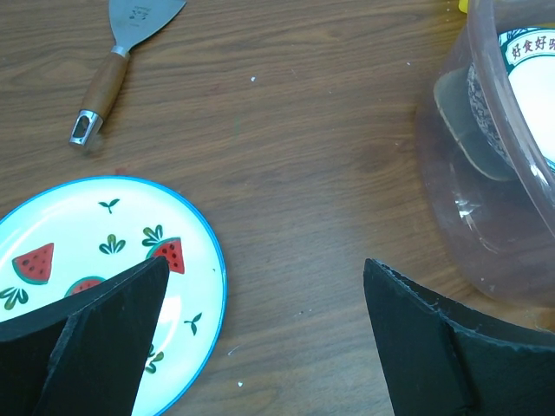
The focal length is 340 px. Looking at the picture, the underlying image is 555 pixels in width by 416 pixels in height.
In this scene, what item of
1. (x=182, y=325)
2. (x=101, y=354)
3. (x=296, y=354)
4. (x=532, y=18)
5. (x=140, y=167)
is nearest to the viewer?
(x=101, y=354)

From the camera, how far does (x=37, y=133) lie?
333mm

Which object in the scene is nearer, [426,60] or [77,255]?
[77,255]

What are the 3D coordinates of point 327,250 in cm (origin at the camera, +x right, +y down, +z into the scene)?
(4.2, 3.8, 32.4)

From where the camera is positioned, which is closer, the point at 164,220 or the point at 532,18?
the point at 164,220

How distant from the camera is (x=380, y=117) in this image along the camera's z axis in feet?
1.240

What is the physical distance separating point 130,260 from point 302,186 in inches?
6.81

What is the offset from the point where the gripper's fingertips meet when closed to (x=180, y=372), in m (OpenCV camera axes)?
(-0.070, 0.099, 0.108)

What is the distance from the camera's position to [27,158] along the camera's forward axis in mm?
324

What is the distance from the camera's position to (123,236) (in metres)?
0.293

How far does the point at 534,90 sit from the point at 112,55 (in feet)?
1.464

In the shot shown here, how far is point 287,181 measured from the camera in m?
0.343

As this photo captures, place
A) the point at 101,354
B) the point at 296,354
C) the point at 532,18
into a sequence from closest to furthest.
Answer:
the point at 101,354 → the point at 296,354 → the point at 532,18

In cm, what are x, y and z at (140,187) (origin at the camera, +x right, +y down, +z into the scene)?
(-12.7, -2.1, 30.0)

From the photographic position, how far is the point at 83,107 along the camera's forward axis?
0.319 metres

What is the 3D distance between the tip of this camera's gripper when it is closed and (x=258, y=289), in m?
0.166

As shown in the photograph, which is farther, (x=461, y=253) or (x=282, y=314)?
(x=461, y=253)

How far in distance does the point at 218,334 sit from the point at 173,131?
0.207 m

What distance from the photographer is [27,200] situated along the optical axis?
0.312 m

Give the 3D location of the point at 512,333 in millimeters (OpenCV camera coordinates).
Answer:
(49, 26, 71)

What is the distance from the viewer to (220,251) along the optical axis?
289mm

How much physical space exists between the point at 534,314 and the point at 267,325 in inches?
10.21

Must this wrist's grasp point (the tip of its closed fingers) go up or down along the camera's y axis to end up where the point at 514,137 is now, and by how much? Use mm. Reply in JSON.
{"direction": "up", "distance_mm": 67}

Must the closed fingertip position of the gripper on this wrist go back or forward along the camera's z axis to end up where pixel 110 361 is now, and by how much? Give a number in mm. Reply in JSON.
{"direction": "back", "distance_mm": 50}

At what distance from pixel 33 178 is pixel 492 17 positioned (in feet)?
1.313

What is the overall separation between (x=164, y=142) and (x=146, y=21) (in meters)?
0.157

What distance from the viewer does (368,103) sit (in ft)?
1.255
